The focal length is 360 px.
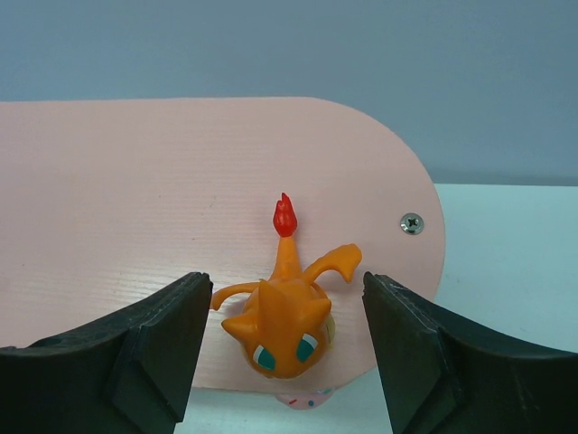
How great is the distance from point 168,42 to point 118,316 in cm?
41.8

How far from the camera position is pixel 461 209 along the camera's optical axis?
58.4 centimetres

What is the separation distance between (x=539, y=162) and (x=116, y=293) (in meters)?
0.61

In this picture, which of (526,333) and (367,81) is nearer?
(367,81)

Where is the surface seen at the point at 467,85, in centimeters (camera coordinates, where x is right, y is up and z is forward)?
(21.9, 15.8, 42.8)

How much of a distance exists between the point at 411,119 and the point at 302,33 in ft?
0.64

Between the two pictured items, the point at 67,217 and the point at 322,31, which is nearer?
the point at 67,217

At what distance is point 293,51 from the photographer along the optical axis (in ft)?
1.36

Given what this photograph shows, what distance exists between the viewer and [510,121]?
0.47m

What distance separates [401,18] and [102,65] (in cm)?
38.0

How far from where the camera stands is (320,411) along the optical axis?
1.548 feet

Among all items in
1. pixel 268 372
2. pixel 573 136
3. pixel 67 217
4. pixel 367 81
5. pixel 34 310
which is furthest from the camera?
pixel 573 136

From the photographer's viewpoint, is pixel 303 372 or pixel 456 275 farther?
pixel 456 275

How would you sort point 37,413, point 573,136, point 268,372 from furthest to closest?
point 573,136 > point 268,372 > point 37,413

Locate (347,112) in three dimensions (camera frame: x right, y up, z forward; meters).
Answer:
(0.038, 0.066, 0.227)

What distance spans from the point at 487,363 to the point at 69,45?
0.55m

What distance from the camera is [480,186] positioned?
1.966 feet

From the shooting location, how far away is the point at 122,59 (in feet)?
1.50

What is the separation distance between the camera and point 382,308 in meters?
0.12

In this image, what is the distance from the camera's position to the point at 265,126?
228 mm

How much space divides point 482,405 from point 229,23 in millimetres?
423

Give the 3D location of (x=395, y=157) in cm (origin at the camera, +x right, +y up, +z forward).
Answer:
(6.5, 3.5, 21.2)

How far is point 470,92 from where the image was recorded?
0.44 m
